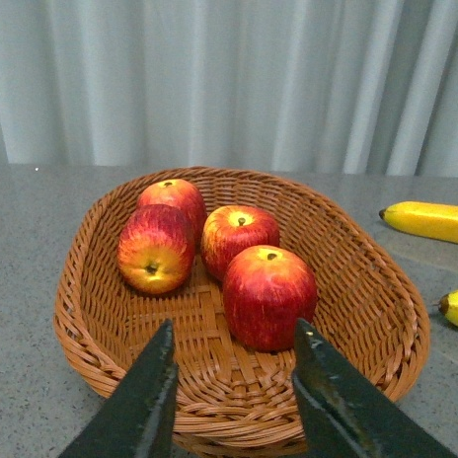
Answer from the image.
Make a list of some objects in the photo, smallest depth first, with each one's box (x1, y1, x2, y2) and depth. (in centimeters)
1. red apple: [223, 245, 318, 351], 25.8 cm
2. red apple: [116, 204, 195, 294], 30.9 cm
3. red apple: [200, 205, 279, 280], 32.8 cm
4. red apple: [137, 179, 207, 244], 37.1 cm

